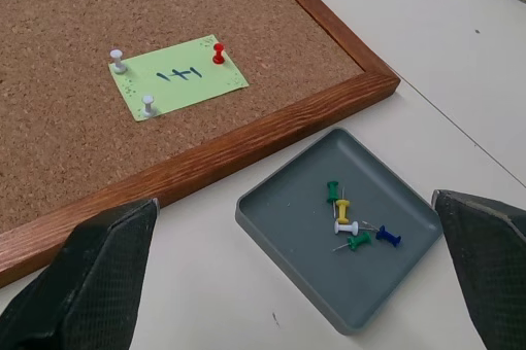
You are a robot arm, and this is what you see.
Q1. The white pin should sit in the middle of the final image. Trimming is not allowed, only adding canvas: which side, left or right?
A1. left

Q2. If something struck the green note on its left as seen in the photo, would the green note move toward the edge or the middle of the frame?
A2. the middle

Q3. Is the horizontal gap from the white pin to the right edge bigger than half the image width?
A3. yes

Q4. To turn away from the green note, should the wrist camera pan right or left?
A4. right

